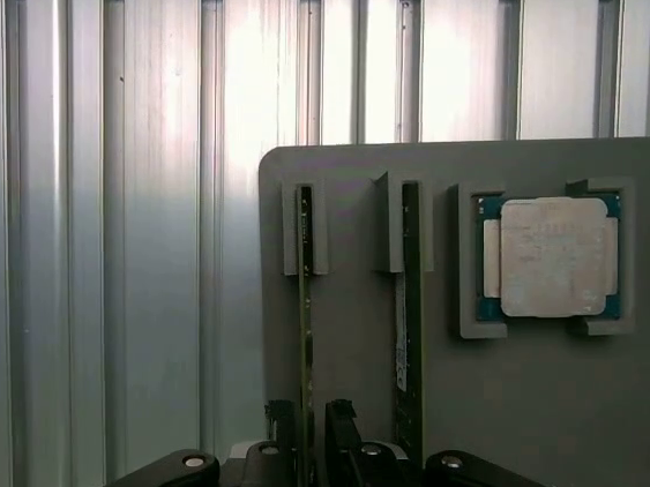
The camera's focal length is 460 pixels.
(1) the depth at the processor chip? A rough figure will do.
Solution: 6 in.
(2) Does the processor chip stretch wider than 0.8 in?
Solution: Yes.
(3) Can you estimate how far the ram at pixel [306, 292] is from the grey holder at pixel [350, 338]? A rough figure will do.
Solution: 1 in.
